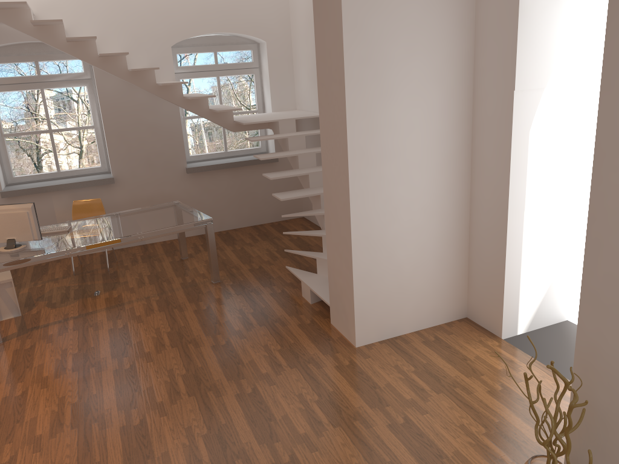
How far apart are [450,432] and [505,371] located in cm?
86

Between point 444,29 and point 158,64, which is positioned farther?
point 158,64

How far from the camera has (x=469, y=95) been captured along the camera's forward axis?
424 cm

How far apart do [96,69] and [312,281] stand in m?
3.95

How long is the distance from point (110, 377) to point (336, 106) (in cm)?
275

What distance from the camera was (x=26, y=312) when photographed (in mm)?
5550

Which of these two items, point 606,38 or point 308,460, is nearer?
point 606,38

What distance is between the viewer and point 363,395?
3.80 metres

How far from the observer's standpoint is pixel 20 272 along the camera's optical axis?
6.71m

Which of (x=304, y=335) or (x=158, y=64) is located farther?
(x=158, y=64)

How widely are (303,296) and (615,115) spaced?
389 centimetres

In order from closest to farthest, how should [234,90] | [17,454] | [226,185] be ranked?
[17,454] → [226,185] → [234,90]

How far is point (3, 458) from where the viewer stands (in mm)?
3406

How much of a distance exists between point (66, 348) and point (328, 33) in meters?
3.48

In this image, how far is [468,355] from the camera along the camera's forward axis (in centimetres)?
422

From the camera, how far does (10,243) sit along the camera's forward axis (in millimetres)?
5141

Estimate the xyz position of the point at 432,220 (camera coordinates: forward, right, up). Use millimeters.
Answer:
(4411, 1012, 92)

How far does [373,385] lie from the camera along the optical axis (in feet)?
12.8

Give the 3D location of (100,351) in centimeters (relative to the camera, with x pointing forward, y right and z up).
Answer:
(464, -181, -104)

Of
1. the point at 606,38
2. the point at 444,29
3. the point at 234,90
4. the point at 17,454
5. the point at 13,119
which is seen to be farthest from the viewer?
the point at 234,90

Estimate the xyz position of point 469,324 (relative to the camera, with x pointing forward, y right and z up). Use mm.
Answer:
(4692, 1405, -812)

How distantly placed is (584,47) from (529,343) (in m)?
2.72

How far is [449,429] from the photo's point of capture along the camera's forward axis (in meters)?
3.40
